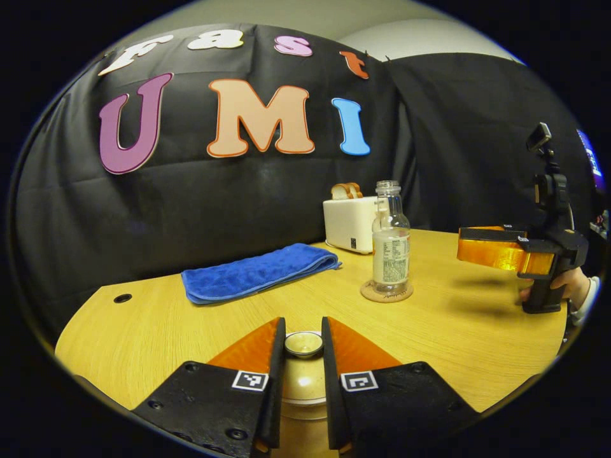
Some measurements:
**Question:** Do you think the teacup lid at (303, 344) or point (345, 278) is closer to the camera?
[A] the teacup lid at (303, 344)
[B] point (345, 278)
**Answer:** A

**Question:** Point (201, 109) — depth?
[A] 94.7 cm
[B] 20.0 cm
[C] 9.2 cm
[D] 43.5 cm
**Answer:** D

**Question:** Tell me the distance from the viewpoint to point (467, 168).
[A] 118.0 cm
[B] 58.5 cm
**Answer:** B

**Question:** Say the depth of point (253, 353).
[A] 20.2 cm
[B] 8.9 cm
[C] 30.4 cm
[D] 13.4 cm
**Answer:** B

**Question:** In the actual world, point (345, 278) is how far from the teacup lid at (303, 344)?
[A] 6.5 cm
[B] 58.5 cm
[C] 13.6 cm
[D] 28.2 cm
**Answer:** D

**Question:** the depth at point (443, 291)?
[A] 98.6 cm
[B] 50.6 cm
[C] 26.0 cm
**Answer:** C

